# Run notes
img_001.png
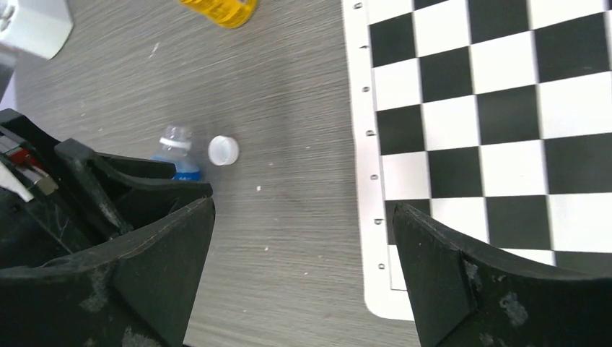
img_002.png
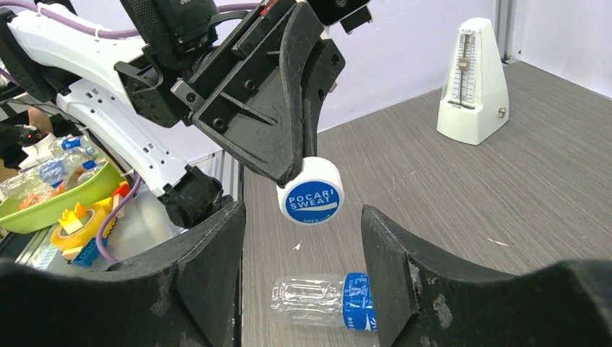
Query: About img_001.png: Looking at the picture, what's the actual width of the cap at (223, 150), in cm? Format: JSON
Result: {"estimate_cm": 3.3}
